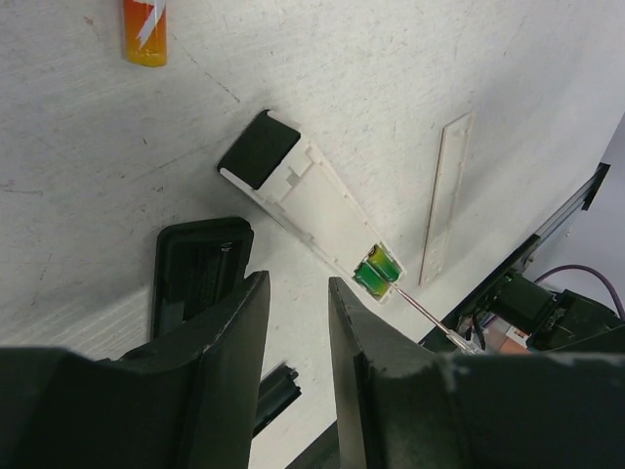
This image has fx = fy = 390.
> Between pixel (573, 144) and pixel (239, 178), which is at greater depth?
pixel (573, 144)
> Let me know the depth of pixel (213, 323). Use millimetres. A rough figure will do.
93
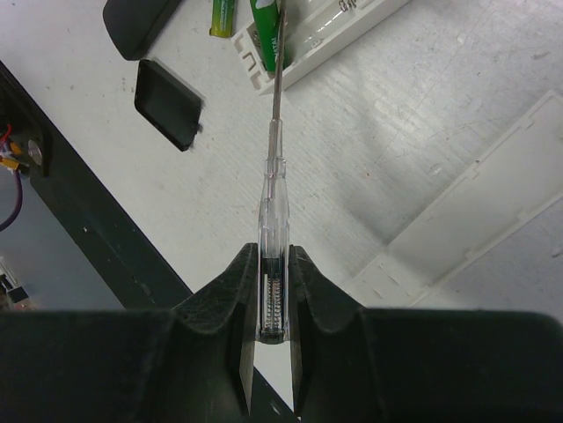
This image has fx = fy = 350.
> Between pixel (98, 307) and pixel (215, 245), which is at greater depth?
pixel (98, 307)
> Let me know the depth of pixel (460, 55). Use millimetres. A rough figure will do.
127
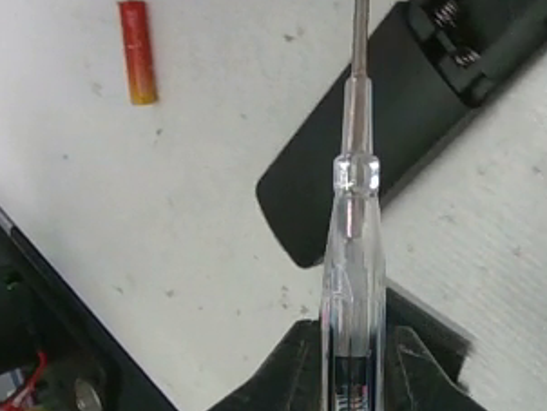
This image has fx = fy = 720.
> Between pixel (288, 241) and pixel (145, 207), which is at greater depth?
pixel (145, 207)
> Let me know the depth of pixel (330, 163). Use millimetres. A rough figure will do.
230
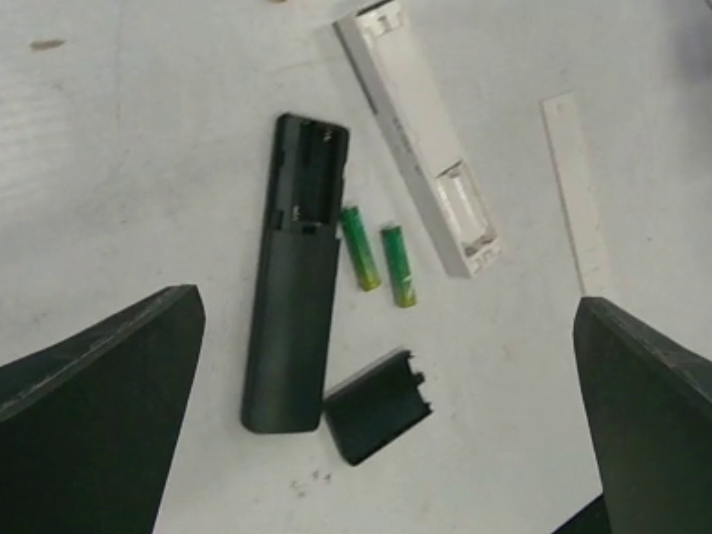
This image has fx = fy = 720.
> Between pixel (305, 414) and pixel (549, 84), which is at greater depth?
pixel (549, 84)
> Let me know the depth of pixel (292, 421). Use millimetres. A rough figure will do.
343
